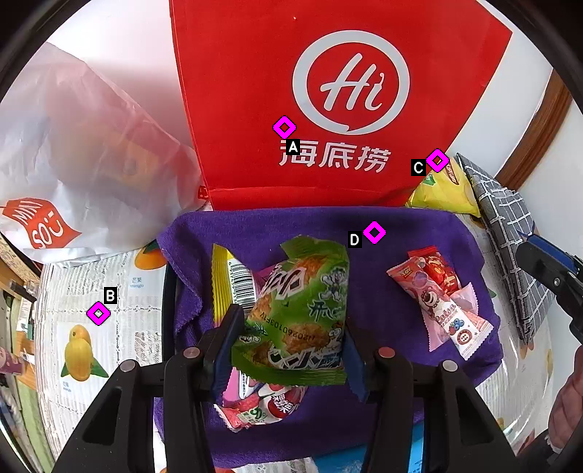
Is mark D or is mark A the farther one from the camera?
Mark D

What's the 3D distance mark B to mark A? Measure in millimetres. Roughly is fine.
About 252 mm

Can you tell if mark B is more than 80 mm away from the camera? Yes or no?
Yes

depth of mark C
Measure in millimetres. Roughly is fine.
About 170 mm

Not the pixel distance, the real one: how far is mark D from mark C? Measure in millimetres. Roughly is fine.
About 106 mm

